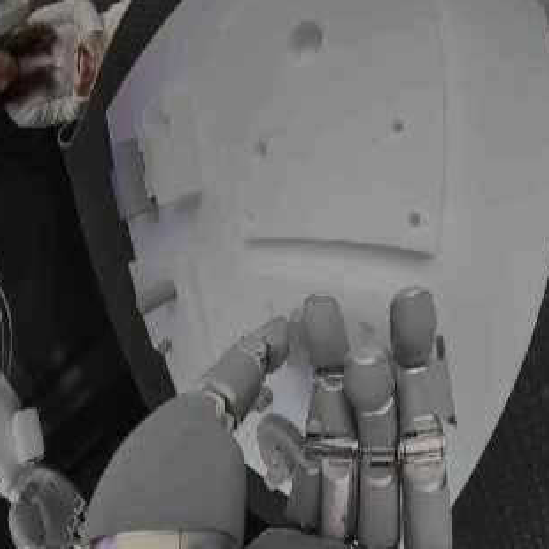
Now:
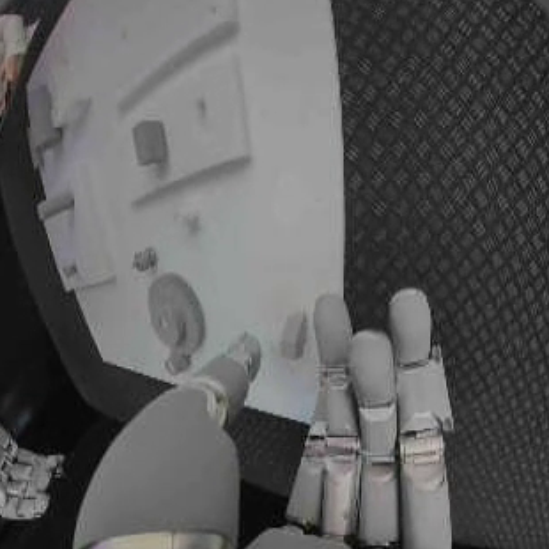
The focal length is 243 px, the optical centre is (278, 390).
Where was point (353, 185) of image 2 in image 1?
[490, 465]
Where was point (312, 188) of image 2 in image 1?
[455, 446]
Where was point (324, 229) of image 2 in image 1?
[452, 475]
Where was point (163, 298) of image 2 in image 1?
[276, 439]
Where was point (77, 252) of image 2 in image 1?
[172, 334]
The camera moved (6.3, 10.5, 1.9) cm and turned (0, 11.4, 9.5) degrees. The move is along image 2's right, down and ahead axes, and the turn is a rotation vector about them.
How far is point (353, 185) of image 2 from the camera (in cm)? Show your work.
Match in image 1: (490, 465)
Lens distortion: too large to triangulate
Depth ≈ 10.9 cm
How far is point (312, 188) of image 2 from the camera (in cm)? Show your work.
Match in image 1: (455, 446)
Lens distortion: too large to triangulate
Depth ≈ 12.1 cm
